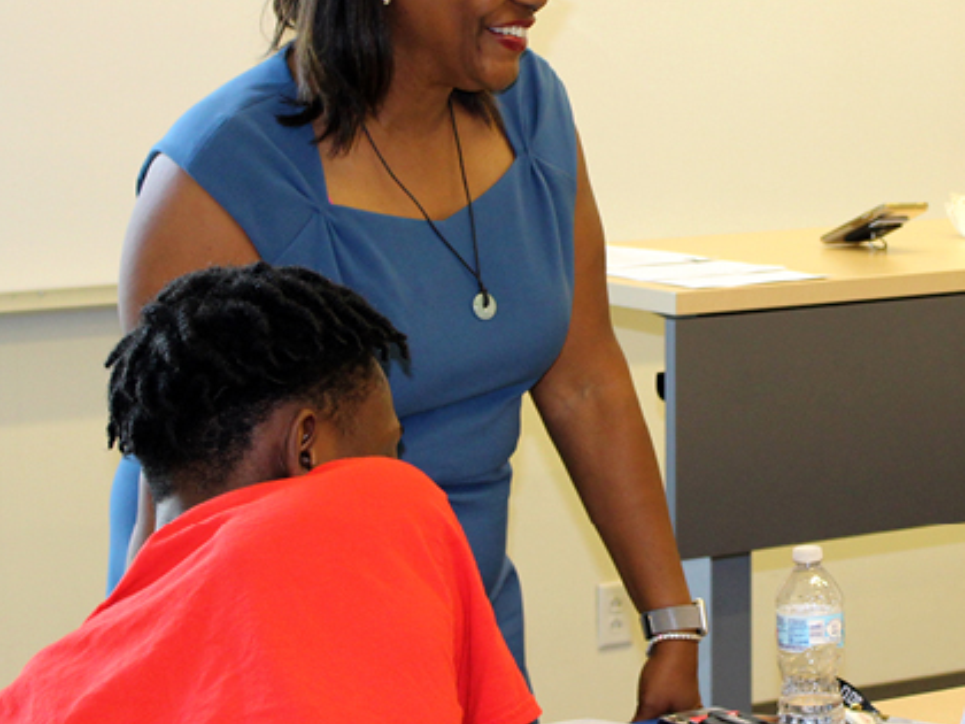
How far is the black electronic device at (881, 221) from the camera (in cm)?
390.4
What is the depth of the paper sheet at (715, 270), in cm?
370.8
